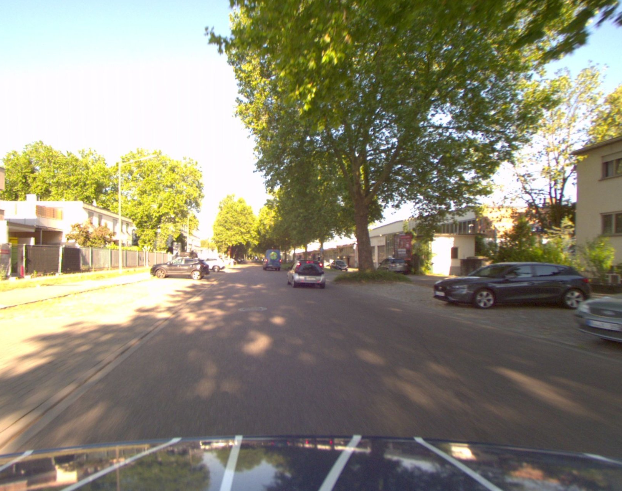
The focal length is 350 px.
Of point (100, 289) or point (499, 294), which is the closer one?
point (499, 294)

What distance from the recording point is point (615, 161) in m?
23.5

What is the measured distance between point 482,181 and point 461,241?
34.3 ft

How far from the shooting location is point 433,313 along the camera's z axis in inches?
428

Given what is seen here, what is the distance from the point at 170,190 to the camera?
1944 inches

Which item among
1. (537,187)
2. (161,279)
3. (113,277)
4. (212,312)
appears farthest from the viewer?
(537,187)

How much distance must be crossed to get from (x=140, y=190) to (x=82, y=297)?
1749 inches

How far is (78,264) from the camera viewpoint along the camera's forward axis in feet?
76.5

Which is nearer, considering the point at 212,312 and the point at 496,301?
the point at 212,312

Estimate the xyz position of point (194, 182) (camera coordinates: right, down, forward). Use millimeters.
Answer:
(-19194, -10148, 54073)

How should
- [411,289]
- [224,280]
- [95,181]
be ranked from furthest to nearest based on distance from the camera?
[95,181]
[224,280]
[411,289]

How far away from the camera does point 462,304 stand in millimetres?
12937

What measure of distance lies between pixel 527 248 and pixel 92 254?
2949cm

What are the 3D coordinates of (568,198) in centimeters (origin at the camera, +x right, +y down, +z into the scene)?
(1747, -321, 2935)

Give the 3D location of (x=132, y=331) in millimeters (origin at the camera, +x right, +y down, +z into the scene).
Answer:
(-4083, 1954, 7219)

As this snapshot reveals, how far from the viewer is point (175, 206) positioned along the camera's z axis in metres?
50.8

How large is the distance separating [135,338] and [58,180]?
57.0 metres

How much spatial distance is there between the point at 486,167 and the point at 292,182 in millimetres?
11117

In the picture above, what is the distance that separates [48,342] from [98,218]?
38.2 meters

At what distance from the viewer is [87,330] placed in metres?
6.88

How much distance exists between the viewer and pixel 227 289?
720 inches

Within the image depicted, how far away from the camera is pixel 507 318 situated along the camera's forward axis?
402 inches

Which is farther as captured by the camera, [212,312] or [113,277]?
[113,277]
